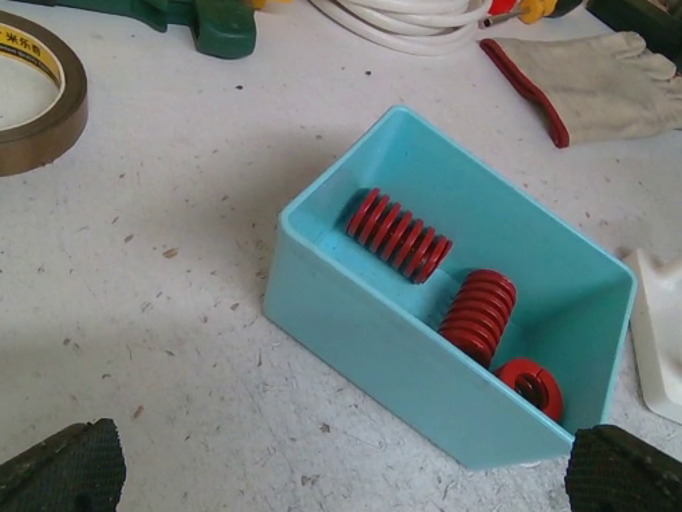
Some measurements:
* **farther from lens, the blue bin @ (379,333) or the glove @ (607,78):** the glove
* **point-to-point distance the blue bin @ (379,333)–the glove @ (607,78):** 421 mm
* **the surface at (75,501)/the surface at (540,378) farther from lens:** the surface at (540,378)
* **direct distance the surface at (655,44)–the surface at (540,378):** 564 mm
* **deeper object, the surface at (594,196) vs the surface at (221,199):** the surface at (594,196)
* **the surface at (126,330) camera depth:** 222 mm
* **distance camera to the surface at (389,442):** 235 mm
